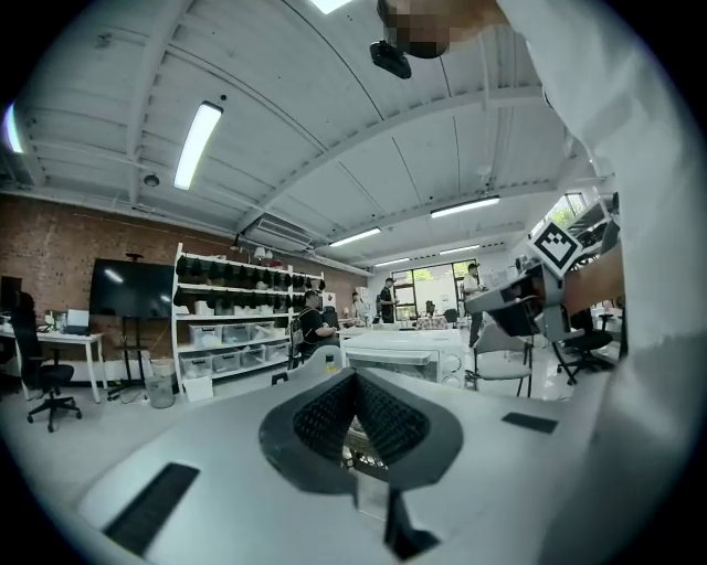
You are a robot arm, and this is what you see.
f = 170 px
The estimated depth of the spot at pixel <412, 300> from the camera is 5.18 m.
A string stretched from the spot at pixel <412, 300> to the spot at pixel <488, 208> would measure 3.37 m.
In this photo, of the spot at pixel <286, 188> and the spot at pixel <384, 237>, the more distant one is the spot at pixel <384, 237>.
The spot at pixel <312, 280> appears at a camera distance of 3.97 m.
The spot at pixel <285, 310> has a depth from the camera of 3.13 m.
